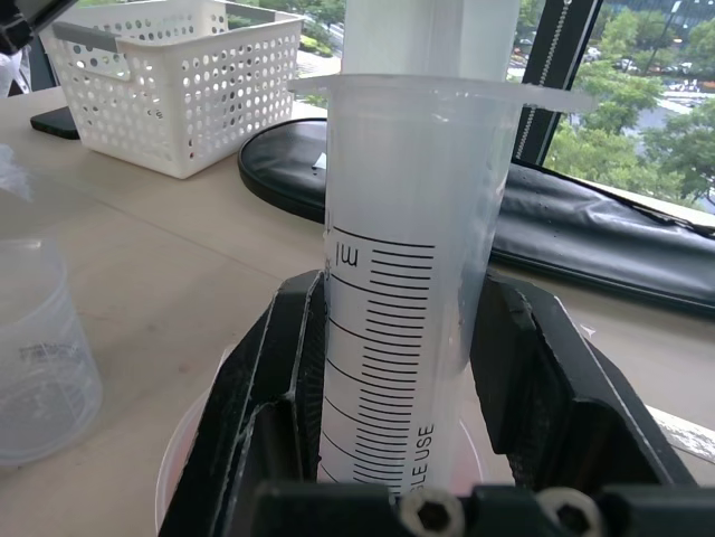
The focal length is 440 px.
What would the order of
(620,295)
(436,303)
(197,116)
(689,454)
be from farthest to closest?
(197,116) > (620,295) > (689,454) > (436,303)

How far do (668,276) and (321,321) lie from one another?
1.122ft

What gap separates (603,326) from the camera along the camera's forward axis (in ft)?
0.991

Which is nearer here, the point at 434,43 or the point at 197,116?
the point at 434,43

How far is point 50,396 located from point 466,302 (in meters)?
0.213

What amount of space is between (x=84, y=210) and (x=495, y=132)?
40.7 centimetres

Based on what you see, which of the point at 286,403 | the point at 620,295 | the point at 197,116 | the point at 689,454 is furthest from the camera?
the point at 197,116

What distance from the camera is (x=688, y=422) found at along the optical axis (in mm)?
238

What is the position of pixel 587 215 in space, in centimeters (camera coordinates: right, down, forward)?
(20.7, -4.8, 37.7)

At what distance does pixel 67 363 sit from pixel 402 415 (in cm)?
18.4

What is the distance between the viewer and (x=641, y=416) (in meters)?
0.061

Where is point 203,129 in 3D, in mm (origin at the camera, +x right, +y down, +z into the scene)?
(-144, -141, 435)

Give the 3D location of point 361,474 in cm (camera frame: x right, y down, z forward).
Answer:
(0.3, 4.7, 10.1)

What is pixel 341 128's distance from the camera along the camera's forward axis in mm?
81

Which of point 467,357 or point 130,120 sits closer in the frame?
point 467,357

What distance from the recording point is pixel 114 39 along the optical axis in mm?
373

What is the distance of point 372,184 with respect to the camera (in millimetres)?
79

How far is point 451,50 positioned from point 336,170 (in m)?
0.029

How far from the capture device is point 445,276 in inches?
3.27

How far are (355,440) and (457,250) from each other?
4.9cm

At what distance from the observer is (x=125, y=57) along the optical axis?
38.2 cm

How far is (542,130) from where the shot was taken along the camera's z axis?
2.247 ft

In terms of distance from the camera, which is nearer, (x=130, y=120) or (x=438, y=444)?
(x=438, y=444)
